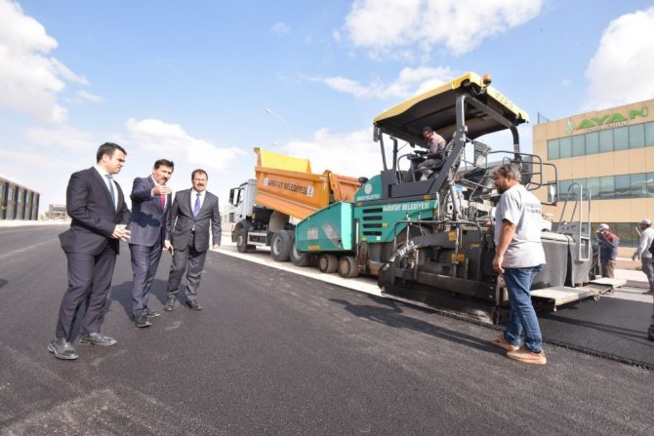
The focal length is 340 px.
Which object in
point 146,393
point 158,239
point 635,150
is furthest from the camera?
point 635,150

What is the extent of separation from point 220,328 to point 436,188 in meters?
3.37

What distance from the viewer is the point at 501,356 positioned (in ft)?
9.26

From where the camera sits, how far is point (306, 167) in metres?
11.5

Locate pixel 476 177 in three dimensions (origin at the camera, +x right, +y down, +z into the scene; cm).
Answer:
(230, -63, 514)

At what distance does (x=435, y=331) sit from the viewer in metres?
3.45

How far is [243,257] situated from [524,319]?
8.55m

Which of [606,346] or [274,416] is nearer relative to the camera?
[274,416]

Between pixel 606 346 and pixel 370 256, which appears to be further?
pixel 370 256

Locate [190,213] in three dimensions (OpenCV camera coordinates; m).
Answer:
(-1.63, -0.06, 4.00)

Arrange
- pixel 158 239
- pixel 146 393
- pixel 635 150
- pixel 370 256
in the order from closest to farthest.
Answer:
pixel 146 393
pixel 158 239
pixel 370 256
pixel 635 150

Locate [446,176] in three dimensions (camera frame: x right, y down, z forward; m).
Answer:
(1.66, -0.58, 4.66)

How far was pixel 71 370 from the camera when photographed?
2.29 m

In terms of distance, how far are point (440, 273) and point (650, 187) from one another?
21924 mm

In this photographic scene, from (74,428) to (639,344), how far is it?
15.2ft

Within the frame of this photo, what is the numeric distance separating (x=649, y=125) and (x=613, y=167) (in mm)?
2687

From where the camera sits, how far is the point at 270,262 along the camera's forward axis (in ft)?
29.9

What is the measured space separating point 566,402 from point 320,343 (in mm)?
1785

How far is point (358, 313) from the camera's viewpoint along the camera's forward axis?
4.08 metres

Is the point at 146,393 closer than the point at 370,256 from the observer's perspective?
Yes

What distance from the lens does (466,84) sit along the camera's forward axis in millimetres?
4484

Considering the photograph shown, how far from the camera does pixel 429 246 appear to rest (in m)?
4.63

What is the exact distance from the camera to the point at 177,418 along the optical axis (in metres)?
1.77
